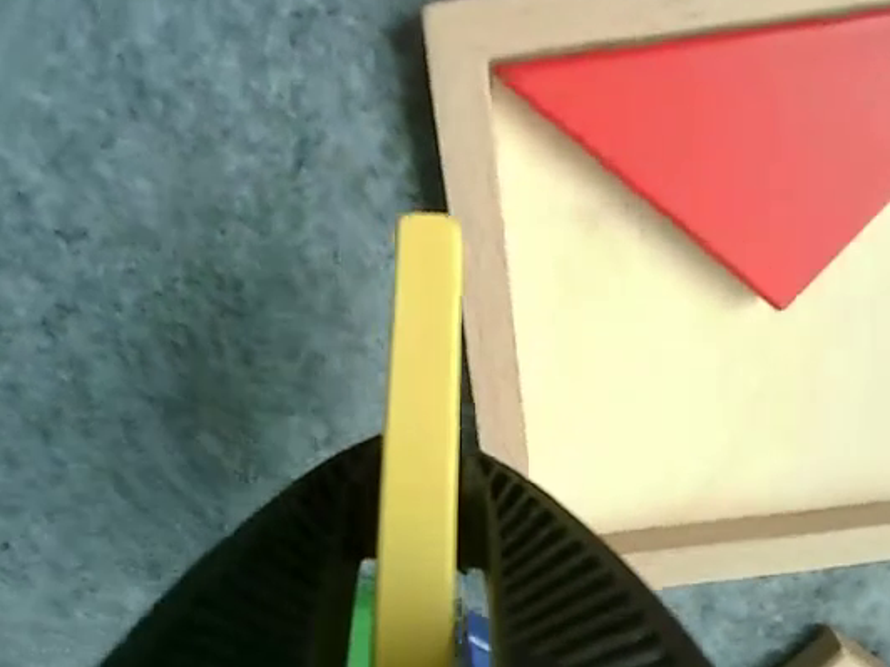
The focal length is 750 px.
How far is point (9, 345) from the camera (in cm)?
14.8
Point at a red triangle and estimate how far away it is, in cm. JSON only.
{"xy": [770, 137], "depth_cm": 12.8}
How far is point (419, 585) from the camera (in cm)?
8.4
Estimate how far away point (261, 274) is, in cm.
14.4
